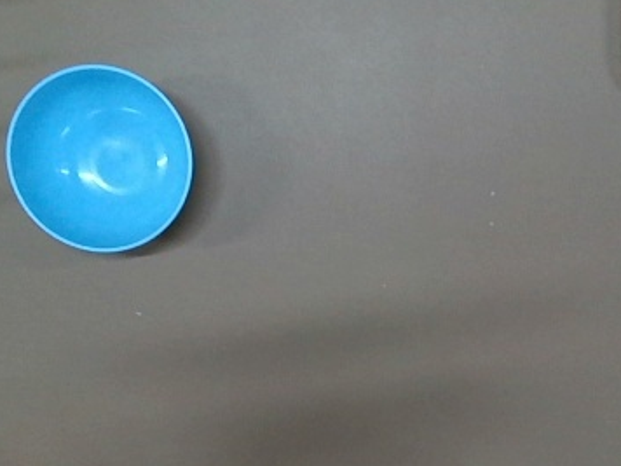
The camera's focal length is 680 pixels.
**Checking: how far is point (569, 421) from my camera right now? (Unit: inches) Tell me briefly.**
The photo places point (569, 421) at a depth of 22.4 inches.

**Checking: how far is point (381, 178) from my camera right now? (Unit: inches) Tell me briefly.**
The photo places point (381, 178) at a depth of 22.0 inches.

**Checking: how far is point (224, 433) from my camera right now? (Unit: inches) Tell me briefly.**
The photo places point (224, 433) at a depth of 22.9 inches.

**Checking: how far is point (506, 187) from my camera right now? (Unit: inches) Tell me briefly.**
The photo places point (506, 187) at a depth of 21.9 inches.

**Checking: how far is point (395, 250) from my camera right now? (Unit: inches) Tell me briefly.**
The photo places point (395, 250) at a depth of 22.2 inches.

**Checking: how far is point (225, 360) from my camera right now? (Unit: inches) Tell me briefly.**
The photo places point (225, 360) at a depth of 22.7 inches.

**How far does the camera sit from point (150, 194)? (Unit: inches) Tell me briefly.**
The z-distance from the camera to point (150, 194) is 21.8 inches.

